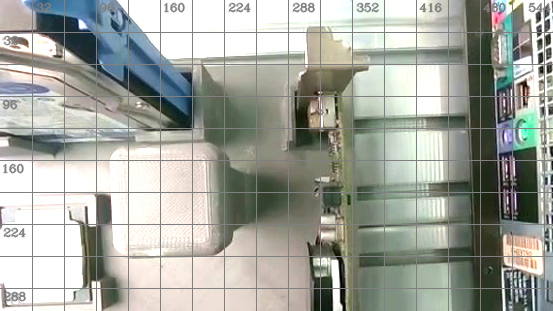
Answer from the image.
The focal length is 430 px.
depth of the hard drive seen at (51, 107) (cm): 15.5
